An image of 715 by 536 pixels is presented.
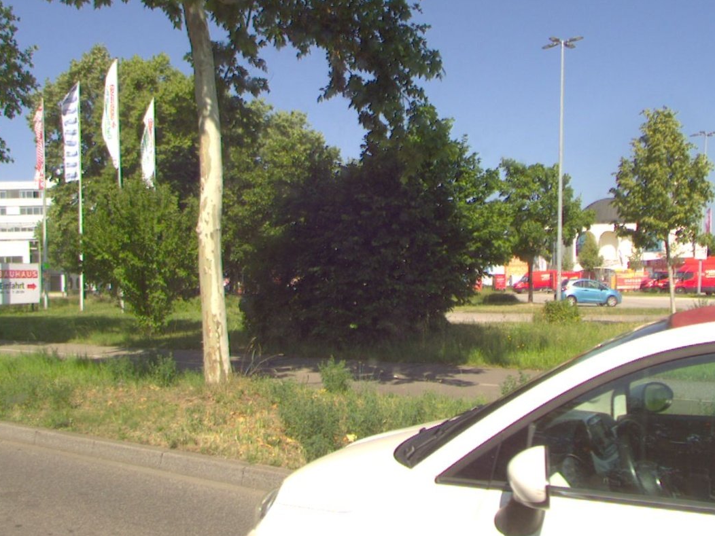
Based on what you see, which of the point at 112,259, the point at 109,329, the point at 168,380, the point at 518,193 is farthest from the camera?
the point at 518,193

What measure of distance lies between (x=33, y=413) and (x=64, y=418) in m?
0.86

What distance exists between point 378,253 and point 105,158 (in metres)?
46.9

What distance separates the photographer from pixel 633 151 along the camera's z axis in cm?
1999

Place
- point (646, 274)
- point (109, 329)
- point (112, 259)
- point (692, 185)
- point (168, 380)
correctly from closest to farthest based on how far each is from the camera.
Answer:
point (168, 380)
point (692, 185)
point (112, 259)
point (109, 329)
point (646, 274)

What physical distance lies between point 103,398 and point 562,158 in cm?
2803

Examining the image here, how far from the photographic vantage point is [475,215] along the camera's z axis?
15.7 m

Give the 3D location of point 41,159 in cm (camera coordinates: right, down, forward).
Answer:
(-1830, -603, 3884)

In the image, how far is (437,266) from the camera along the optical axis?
15593 mm

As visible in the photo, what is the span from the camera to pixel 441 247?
15476mm

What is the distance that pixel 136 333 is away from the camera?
21990mm

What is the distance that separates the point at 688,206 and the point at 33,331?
20875 mm

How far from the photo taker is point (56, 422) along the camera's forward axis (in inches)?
281

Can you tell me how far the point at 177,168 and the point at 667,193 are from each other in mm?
42258

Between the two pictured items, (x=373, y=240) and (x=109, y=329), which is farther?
(x=109, y=329)

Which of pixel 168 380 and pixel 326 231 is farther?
pixel 326 231

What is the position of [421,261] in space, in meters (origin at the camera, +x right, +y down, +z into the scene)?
(1.55, -0.16, 16.19)

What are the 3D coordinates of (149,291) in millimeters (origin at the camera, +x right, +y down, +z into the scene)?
(-6505, 696, 20779)

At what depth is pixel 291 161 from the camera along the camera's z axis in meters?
26.6

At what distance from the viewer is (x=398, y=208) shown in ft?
47.7

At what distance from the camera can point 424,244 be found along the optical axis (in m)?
15.0

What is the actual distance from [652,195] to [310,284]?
11.1 meters

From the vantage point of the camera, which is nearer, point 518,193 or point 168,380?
point 168,380
